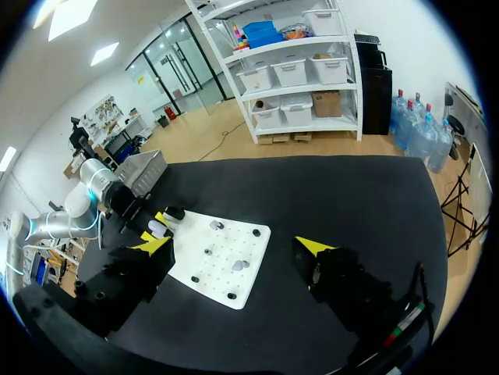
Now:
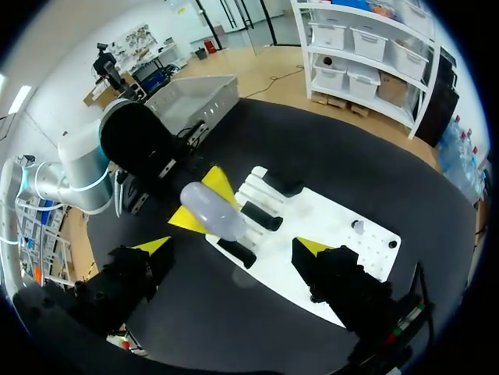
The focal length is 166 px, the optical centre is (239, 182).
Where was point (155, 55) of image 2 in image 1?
[122, 127]
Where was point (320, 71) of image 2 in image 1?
[258, 115]
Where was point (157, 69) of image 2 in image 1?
[126, 141]
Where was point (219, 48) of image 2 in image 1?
[178, 113]
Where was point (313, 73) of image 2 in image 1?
[254, 119]
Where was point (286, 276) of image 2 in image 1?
[179, 268]
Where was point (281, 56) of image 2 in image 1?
[231, 110]
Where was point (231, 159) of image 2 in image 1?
[157, 207]
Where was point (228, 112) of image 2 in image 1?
[160, 177]
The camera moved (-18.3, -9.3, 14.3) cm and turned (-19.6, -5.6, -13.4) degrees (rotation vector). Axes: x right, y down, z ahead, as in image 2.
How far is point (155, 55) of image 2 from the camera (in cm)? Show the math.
In image 1: (122, 127)
Lens distortion: too large to triangulate
Depth ≈ 277.9 cm
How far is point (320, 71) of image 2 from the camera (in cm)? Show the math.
In image 1: (258, 115)
Lens distortion: too large to triangulate
Depth ≈ 107.4 cm
